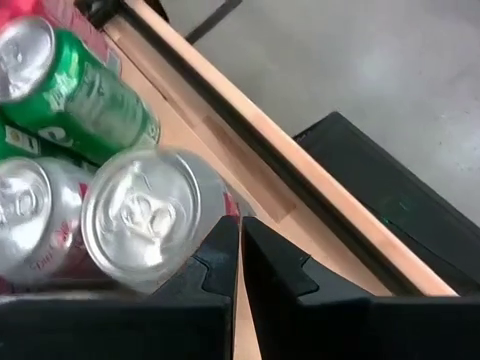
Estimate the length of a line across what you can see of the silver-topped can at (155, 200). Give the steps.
Physical size ≈ 6.1 cm
Endpoints: (96, 265), (197, 156)
Apparent size = √((197 - 96)² + (265 - 156)²) = 149 px
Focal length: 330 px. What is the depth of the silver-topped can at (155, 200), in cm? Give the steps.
Depth = focal length × physical size / apparent size = 330 × 6.1 / 149 = 13.5 cm
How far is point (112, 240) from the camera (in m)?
0.132
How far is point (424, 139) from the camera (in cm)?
114.6
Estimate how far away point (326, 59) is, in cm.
135.6
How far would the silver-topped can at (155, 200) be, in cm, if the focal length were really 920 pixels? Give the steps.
Depth = focal length × physical size / apparent size = 920 × 6.1 / 149 = 37.7 cm
